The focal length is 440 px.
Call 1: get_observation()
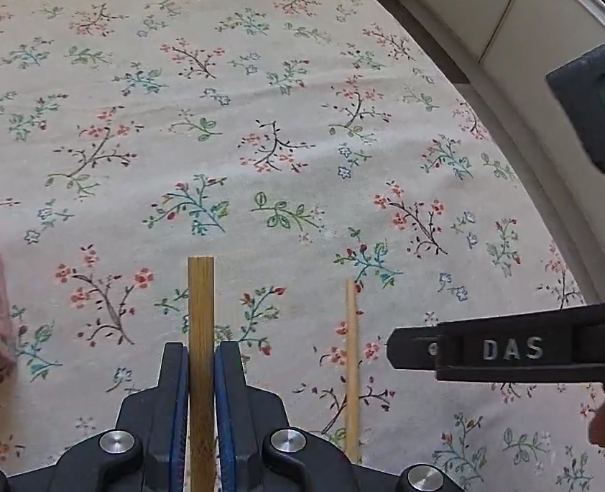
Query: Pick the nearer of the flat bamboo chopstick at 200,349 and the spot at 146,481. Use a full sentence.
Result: In this photo, of the flat bamboo chopstick at 200,349 and the spot at 146,481, the one closer to the camera is the spot at 146,481.
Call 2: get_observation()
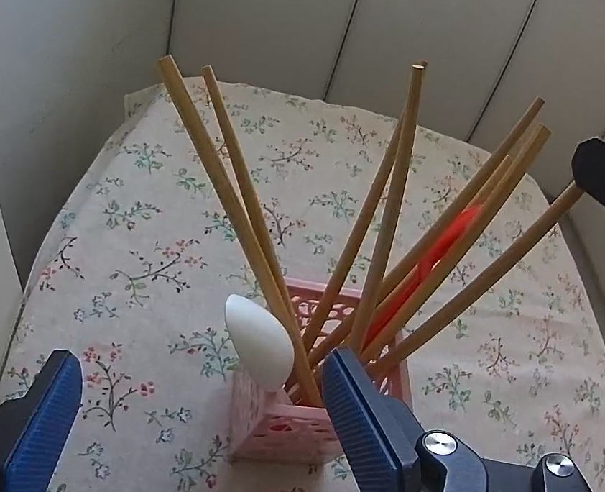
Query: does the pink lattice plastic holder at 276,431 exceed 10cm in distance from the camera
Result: Yes
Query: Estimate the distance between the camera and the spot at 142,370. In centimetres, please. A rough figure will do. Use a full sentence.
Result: Measured from the camera, the spot at 142,370 is 28cm away.
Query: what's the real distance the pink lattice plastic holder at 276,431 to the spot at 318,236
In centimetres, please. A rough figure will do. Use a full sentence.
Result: The estimated distance from the spot at 318,236 to the pink lattice plastic holder at 276,431 is 24cm.
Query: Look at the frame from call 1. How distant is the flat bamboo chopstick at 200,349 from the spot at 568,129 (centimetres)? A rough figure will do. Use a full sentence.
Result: The distance from the spot at 568,129 to the flat bamboo chopstick at 200,349 is 89cm.
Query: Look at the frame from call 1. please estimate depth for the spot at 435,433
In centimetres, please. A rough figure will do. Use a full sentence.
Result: From where the picture was taken, the spot at 435,433 is about 23cm away.
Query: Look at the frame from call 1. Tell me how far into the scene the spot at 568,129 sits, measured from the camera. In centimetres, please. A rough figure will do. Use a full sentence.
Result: Along the camera's viewing axis, the spot at 568,129 is 75cm out.
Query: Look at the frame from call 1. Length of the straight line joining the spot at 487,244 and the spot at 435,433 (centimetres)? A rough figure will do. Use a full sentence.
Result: From the spot at 487,244 to the spot at 435,433 it is 14cm.
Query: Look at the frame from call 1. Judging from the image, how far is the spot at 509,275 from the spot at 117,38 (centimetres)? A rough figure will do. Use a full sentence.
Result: The distance from the spot at 509,275 to the spot at 117,38 is 37cm.
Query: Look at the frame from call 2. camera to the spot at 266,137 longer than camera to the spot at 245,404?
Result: Yes
